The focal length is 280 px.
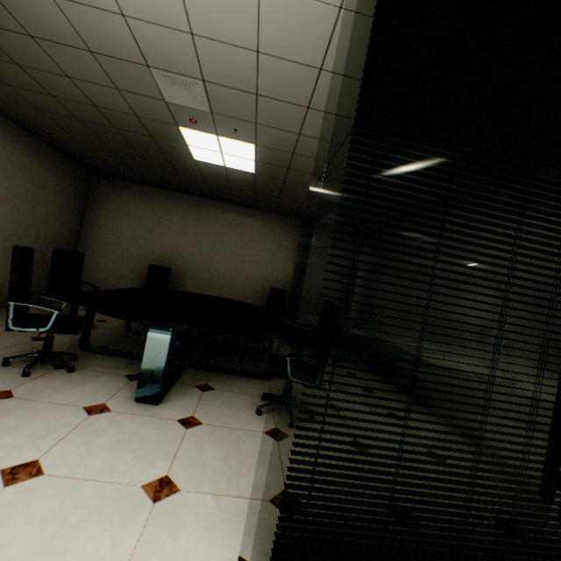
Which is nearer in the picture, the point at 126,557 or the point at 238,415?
the point at 126,557

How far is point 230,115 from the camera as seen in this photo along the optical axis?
3.08 metres

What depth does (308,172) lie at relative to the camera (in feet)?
13.7

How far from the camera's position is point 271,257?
7082mm

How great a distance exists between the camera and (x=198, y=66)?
7.95 feet

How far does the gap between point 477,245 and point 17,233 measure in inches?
262

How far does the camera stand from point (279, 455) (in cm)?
215

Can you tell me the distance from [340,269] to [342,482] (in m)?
5.82

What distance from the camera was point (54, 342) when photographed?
3.62m

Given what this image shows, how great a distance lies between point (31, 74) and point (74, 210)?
3.86 m

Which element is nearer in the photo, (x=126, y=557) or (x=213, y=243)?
(x=126, y=557)

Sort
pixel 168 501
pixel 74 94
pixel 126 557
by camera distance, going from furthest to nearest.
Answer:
1. pixel 74 94
2. pixel 168 501
3. pixel 126 557

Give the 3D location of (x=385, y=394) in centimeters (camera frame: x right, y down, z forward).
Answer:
(152, 166, 406)

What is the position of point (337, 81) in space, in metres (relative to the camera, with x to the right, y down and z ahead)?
(0.47, -1.63, 2.29)

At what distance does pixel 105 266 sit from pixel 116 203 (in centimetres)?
151

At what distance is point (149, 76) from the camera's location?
2691 millimetres

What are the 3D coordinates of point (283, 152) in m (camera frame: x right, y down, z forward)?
(0.04, -1.69, 3.70)

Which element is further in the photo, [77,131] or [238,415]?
[77,131]

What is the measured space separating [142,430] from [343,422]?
1.91 meters

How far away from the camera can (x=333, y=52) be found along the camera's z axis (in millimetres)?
2021

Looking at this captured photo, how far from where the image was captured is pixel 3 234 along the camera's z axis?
4680 mm

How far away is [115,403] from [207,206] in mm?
5352

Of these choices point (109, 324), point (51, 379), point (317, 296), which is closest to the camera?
point (51, 379)
